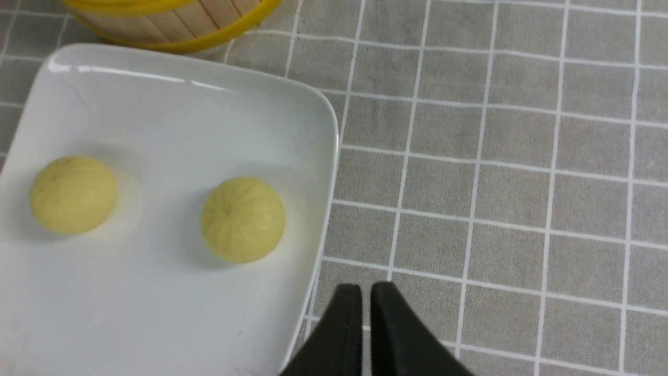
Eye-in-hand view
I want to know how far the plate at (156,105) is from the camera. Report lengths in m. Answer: roughly 0.357 meters
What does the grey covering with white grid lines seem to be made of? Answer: Fabric
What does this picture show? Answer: A white tray holding two round yellowish pieces sits on a grey surface with a white grid, with part of a yellow round container at the top and a dark gripper at the bottom.
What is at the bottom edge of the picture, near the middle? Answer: The dark gripper's fingers
